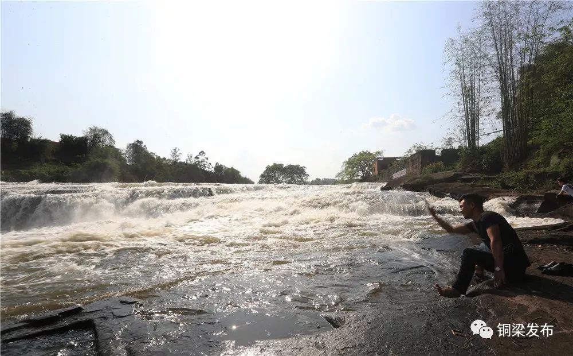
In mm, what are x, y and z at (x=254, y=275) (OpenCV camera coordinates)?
(-428, 1315, 3848)

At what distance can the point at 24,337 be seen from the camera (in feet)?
7.27

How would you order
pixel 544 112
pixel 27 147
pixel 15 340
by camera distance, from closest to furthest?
1. pixel 15 340
2. pixel 544 112
3. pixel 27 147

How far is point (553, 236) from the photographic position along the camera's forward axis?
14.6 feet

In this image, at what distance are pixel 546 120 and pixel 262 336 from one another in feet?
44.1

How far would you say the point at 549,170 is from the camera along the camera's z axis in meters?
9.94

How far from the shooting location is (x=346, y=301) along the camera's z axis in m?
2.89

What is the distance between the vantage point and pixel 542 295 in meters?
2.45

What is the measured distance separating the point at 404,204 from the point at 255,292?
8730 millimetres

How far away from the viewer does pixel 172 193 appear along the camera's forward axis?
14.9m

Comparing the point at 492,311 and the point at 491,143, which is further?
the point at 491,143

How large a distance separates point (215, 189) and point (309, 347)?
49.1ft

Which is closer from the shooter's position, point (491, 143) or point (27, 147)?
point (491, 143)

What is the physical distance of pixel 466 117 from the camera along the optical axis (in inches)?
658

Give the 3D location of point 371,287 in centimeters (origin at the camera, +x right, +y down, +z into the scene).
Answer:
(97, 125, 325)

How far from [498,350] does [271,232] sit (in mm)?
5989

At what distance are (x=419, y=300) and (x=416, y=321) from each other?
2.16 feet

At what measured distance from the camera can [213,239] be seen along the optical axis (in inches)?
267

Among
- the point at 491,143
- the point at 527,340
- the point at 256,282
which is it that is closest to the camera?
the point at 527,340

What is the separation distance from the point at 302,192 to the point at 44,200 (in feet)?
37.8

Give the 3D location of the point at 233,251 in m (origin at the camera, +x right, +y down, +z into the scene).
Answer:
(-1.04, 1.43, 5.60)

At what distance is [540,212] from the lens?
26.8ft

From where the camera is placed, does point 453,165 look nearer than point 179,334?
No
